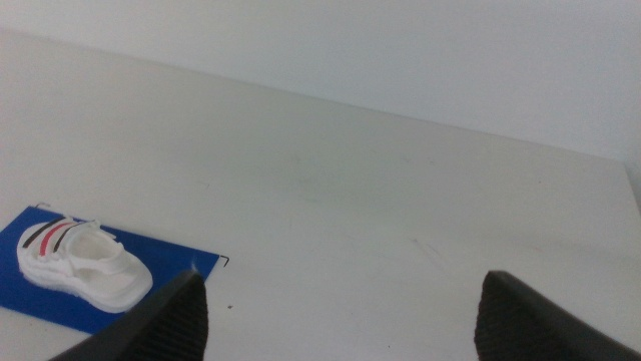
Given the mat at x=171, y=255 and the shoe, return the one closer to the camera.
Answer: shoe
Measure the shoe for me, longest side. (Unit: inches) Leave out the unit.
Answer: 5
